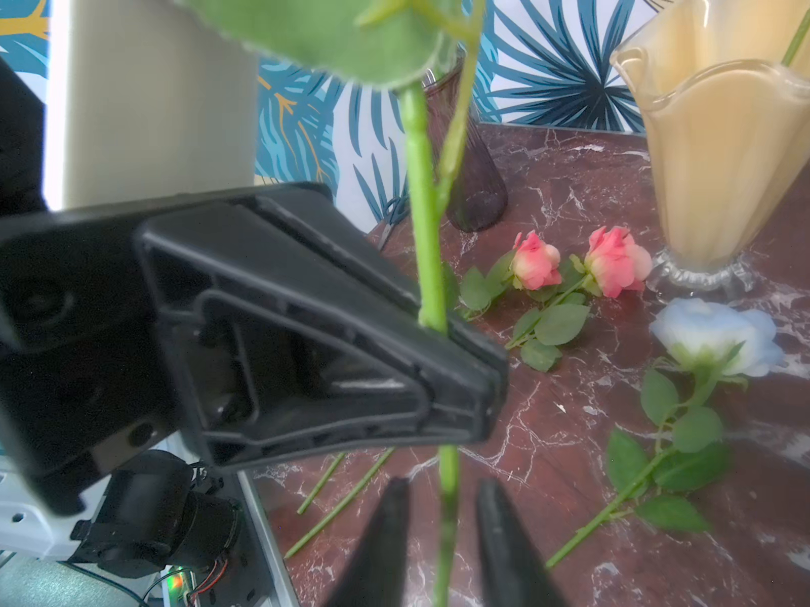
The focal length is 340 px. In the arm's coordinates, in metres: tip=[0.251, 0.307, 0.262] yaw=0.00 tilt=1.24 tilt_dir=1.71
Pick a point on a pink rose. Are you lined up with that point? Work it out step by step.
Pink rose: pixel (616, 262)
Going straight down, the gripper lands at: (442, 493)
Error right in the image ~ 0.122 m
Error up in the image ~ 0.247 m
Image right, in the arm's axes = (cos(yaw), sin(yaw)) = (cos(0.00), sin(0.00)) = (1.000, 0.000)
Image up, in the arm's axes = (-sin(yaw), cos(yaw)) = (0.000, 1.000)
Move = error right * image right + error up * image up = 0.122 * (1.000, 0.000) + 0.247 * (0.000, 1.000) = (0.122, 0.247) m
Target = tip + move = (0.251, 0.307) + (0.122, 0.247) = (0.373, 0.554) m
Distance to move = sqrt(0.122**2 + 0.247**2) = 0.275 m
Lined up (within 0.02 m)? 0.275 >= 0.02, so no
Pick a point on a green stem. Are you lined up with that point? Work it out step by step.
Green stem: pixel (363, 481)
Going straight down, the gripper lands at: (442, 493)
Error right in the image ~ -0.189 m
Error up in the image ~ 0.089 m
Image right, in the arm's axes = (cos(yaw), sin(yaw)) = (cos(0.00), sin(0.00)) = (1.000, 0.000)
Image up, in the arm's axes = (-sin(yaw), cos(yaw)) = (0.000, 1.000)
Move = error right * image right + error up * image up = -0.189 * (1.000, 0.000) + 0.089 * (0.000, 1.000) = (-0.189, 0.089) m
Target = tip + move = (0.251, 0.307) + (-0.189, 0.089) = (0.062, 0.396) m
Distance to move = sqrt((-0.189)**2 + 0.089**2) = 0.209 m
Lined up (within 0.02 m)? 0.209 >= 0.02, so no
